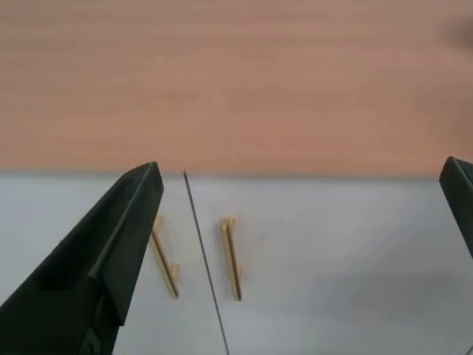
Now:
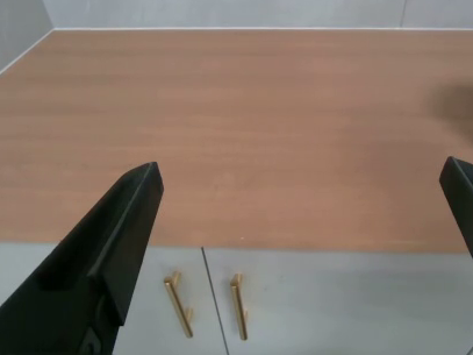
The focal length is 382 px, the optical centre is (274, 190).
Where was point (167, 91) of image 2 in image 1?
[153, 27]
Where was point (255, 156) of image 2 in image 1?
[249, 81]
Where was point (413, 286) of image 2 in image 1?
[436, 229]
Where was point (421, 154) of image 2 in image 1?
[443, 78]
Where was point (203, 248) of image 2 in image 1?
[186, 174]
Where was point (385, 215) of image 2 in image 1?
[404, 135]
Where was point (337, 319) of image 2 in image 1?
[346, 276]
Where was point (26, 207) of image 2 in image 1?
out of view
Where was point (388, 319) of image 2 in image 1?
[405, 275]
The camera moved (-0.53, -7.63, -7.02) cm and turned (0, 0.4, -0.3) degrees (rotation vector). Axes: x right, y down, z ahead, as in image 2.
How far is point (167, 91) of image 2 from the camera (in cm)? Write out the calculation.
Match in image 1: (153, 27)
Lens distortion: small
Without the rotation = (153, 27) rotated by (0, -0.4, 0.3) degrees = (151, 26)
Disparity in y = 26 − 91 = -65 px
Pixels from centre = 26 − 190 = -164 px
Depth = (focal length × move down − pixels from centre × move ahead) ÷ disparity = (382 × (-7.63) − (-164) × (-7.02)) ÷ (-65) = (-2914.66 − 1151.28) ÷ (-65) = -4065.94 ÷ (-65) = 62.6 cm
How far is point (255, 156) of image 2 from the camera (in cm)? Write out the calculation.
Match in image 1: (249, 81)
Lens distortion: small
Without the rotation = (249, 81) rotated by (0, -0.4, 0.3) degrees = (247, 81)
Disparity in y = 81 − 156 = -75 px
Pixels from centre = 81 − 190 = -109 px
Depth = (focal length × move down − pixels from centre × move ahead) ÷ disparity = (382 × (-7.63) − (-109) × (-7.02)) ÷ (-75) = (-2914.66 − 765.18) ÷ (-75) = -3679.84 ÷ (-75) = 49.1 cm
